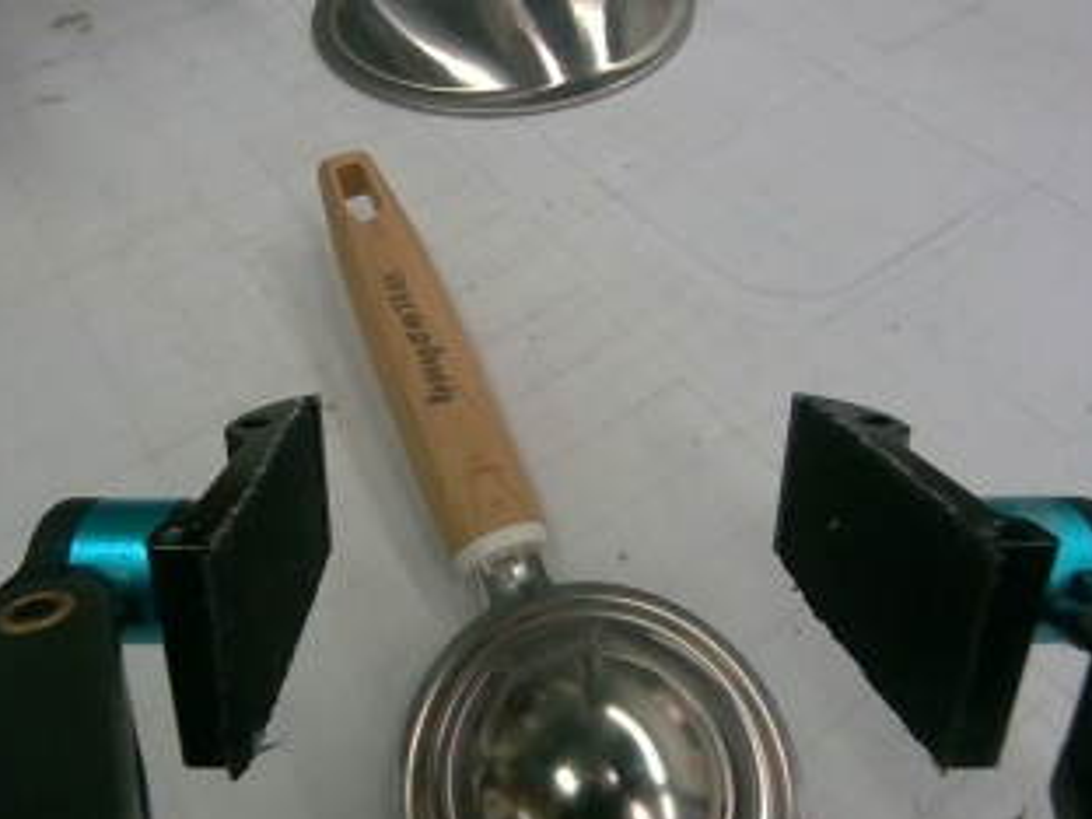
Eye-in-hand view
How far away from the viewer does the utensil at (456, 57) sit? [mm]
266 mm
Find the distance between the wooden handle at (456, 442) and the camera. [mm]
160 mm
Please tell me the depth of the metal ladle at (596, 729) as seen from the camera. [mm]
138 mm
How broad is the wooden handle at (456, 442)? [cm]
2 cm
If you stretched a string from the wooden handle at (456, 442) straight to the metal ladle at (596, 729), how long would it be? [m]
0.06 m
